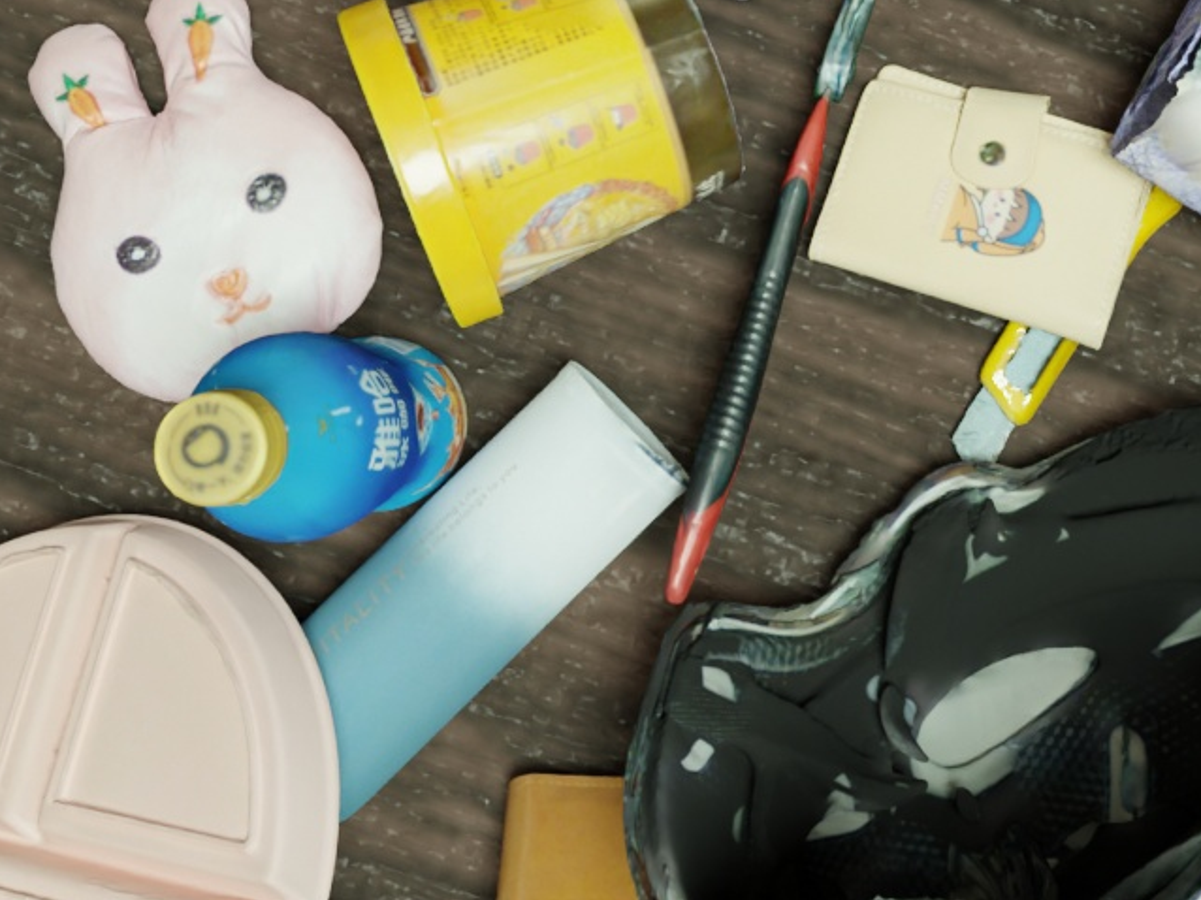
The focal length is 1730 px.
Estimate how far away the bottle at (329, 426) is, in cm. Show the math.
Edge pixels: (156, 436), (466, 436)
Physical size ≈ 9.9 cm
Apparent size = 466 - 156 = 310 px
Distance from the camera = focal length · physical size / apparent size = 1730 · 9.9 / 310 = 55.2 cm
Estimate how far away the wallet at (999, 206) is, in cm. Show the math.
Edge pixels: (841, 154), (1138, 247)
Physical size ≈ 11.7 cm
Apparent size = √((1138 - 841)² + (247 - 154)²) = 311 px
Distance from the camera = focal length · physical size / apparent size = 1730 · 11.7 / 311 = 65.1 cm
